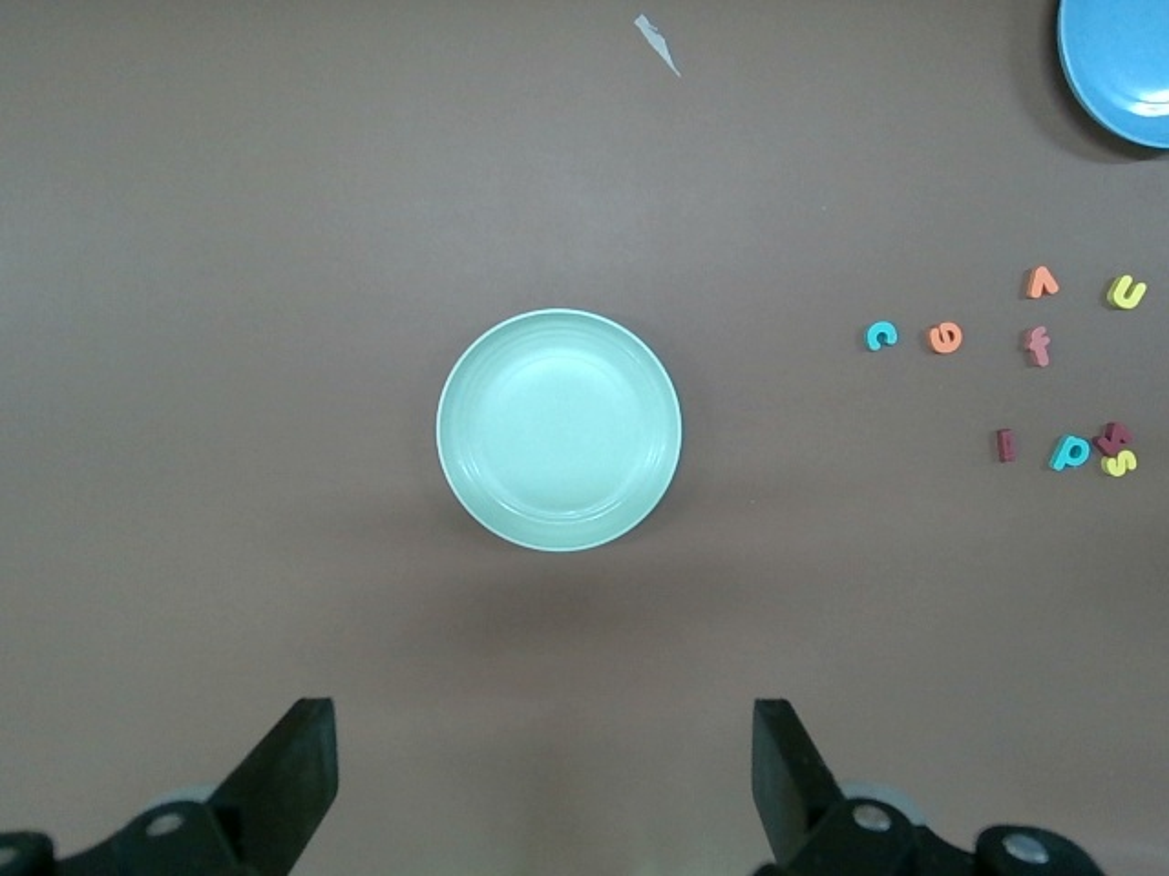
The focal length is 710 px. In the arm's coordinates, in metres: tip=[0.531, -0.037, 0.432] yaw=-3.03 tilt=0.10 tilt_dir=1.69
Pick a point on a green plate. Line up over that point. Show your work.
Green plate: at (558, 406)
Where the gripper would land: (577, 424)
Offset right in the image ~ -0.015 m
Offset up in the image ~ 0.015 m
Image right, in the arm's axes = (cos(yaw), sin(yaw)) = (cos(-3.03), sin(-3.03)) = (-0.994, -0.111)
Image up, in the arm's axes = (-sin(yaw), cos(yaw)) = (0.111, -0.994)
Move = offset right * image right + offset up * image up = -0.015 * (-0.994, -0.111) + 0.015 * (0.111, -0.994) = (0.017, -0.013) m
New position = tip + move = (0.531, -0.037) + (0.017, -0.013) = (0.548, -0.050) m
Distance to move = sqrt(0.017**2 + (-0.013)**2) = 0.021 m
Lined up already (within 0.02 m)? 0.021 >= 0.02, so no
